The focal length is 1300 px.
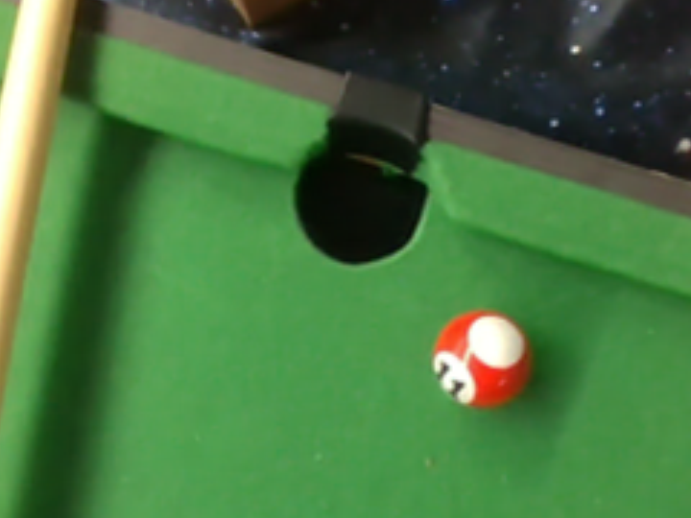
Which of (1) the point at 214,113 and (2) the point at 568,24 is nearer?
(1) the point at 214,113

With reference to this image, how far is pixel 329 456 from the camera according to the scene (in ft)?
1.118

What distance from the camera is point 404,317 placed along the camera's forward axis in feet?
1.131

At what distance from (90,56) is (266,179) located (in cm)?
5.5

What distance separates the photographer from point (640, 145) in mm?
398

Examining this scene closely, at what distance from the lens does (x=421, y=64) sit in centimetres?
40.0

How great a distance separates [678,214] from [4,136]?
16.9cm

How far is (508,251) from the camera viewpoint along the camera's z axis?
346mm

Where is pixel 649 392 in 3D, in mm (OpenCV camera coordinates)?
(80, 35, 342)

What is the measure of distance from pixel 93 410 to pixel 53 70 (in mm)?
88

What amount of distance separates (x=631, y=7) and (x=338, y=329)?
145 millimetres

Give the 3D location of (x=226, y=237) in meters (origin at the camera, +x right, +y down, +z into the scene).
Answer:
(-0.032, -0.006, 0.347)

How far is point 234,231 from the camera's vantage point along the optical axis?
0.347m

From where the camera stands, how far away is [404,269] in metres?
0.346

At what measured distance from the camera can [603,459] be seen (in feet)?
1.117

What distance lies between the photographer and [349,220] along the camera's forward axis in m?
0.356

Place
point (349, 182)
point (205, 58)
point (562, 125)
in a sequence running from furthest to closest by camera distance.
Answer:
point (562, 125) → point (349, 182) → point (205, 58)

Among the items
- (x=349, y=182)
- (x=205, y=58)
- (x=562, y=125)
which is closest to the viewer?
(x=205, y=58)

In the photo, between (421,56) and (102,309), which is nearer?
(102,309)

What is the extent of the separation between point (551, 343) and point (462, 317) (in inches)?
1.18

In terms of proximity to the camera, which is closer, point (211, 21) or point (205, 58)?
point (205, 58)

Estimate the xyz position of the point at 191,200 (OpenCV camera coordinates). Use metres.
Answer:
(-0.041, -0.016, 0.348)
